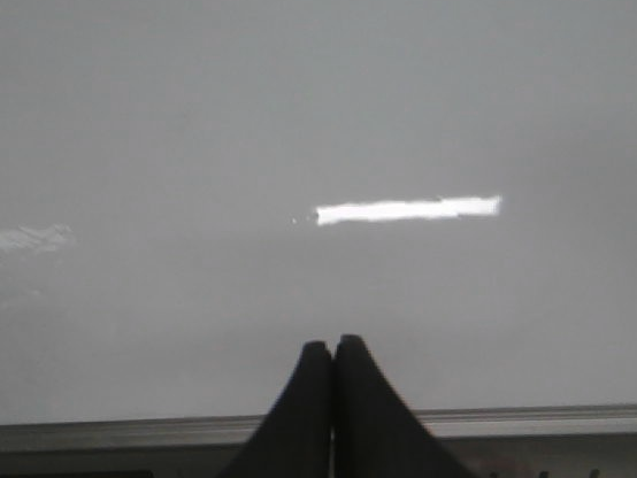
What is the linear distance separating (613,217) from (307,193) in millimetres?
193

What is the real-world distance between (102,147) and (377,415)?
0.341 m

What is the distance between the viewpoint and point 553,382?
36.2 centimetres

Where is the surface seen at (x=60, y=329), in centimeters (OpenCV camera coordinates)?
(-17.3, 6.0, 38.7)

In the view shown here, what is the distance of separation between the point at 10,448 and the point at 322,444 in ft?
1.269

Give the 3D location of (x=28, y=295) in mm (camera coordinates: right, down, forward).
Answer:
(-194, 38, 388)

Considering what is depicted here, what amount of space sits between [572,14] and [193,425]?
0.354m

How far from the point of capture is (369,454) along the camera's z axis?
0.243ft

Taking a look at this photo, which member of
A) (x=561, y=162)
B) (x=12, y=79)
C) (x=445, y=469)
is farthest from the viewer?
(x=12, y=79)

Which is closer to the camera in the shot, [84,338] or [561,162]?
[561,162]

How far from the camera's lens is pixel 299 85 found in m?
0.360

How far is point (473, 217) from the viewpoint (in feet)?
1.171

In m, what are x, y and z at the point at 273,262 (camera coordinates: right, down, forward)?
(-0.030, 0.015, 0.371)

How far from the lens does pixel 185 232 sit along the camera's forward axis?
1.230 feet

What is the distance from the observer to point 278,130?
1.195ft

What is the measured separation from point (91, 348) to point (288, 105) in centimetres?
20.8

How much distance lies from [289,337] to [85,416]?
148 mm

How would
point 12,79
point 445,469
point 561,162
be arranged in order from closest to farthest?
point 445,469, point 561,162, point 12,79

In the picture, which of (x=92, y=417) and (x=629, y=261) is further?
(x=92, y=417)

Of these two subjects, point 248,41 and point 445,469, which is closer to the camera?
point 445,469

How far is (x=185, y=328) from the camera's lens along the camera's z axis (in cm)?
37.9

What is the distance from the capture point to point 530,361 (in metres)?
0.362

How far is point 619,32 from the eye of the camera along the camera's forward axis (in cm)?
33.7
